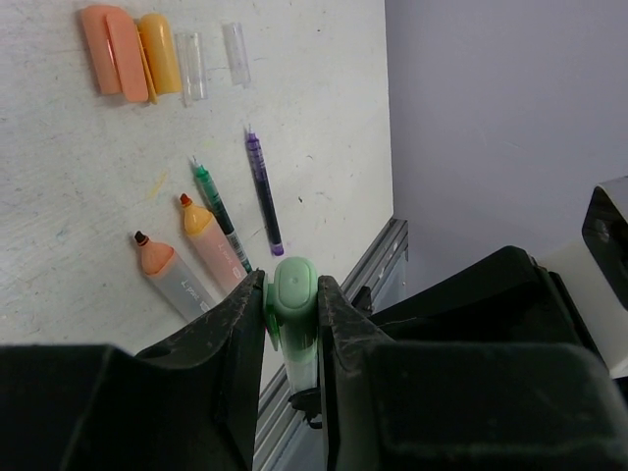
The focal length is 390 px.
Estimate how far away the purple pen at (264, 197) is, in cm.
35.4
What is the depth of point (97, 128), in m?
0.20
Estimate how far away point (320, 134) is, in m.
0.41
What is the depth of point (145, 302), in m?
0.24
